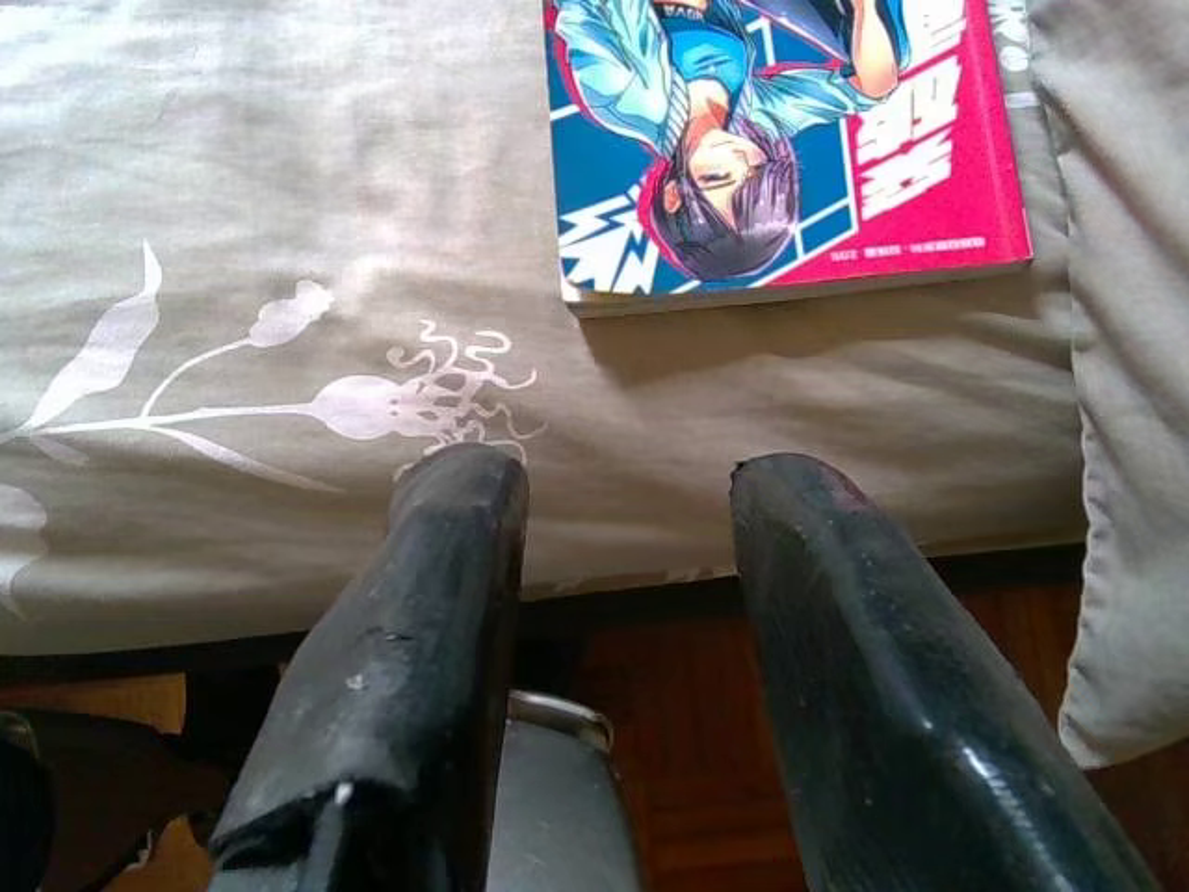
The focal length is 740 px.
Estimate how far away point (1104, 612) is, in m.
0.235
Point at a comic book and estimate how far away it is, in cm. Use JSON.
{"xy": [781, 132], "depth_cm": 24.4}
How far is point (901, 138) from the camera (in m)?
0.240
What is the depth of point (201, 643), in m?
0.328
